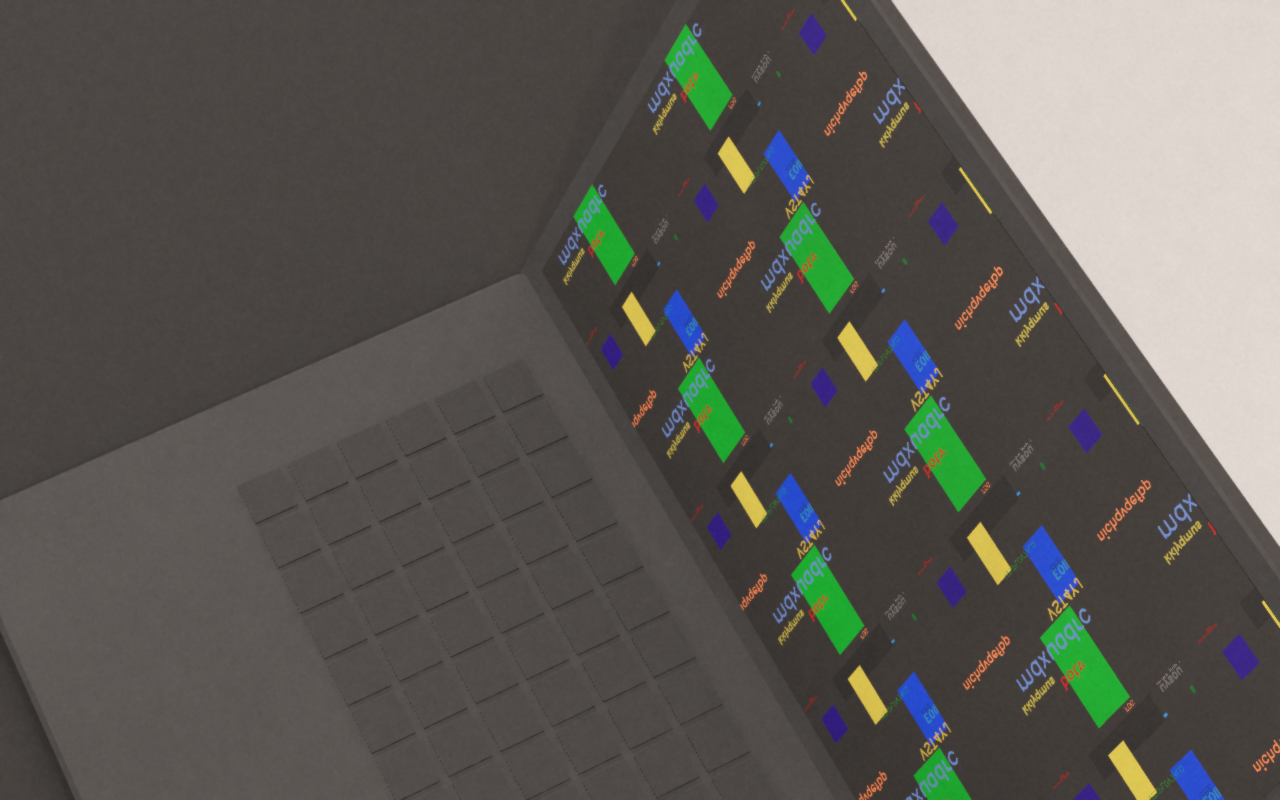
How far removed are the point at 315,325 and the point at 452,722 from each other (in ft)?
0.557

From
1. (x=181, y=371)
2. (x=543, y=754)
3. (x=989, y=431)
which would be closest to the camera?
(x=989, y=431)

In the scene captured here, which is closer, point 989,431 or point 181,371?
point 989,431

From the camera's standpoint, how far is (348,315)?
3.150ft

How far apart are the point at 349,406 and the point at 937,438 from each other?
0.770 ft

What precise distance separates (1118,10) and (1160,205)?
0.526ft

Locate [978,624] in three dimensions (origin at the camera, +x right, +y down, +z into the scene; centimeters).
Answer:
(10.2, 6.8, 79.2)

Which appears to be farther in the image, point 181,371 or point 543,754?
point 181,371

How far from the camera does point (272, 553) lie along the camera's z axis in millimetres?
899

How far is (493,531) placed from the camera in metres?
0.905

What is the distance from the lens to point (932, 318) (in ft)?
2.587

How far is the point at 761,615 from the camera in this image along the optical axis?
2.868 feet

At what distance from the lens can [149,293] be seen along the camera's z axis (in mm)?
964

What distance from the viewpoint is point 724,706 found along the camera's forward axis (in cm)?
87.4

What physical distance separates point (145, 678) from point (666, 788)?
0.178m

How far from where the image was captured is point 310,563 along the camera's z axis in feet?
2.944

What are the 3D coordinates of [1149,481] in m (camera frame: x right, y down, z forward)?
(0.141, 0.023, 0.729)

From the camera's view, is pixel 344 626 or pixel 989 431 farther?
pixel 344 626

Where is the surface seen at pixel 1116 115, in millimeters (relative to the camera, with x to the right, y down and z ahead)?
(320, -191, 1764)

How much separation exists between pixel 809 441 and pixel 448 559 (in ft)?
0.455

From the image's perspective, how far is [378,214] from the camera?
982mm

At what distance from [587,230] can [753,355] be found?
9.5cm

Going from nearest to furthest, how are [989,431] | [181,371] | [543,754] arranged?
[989,431] → [543,754] → [181,371]
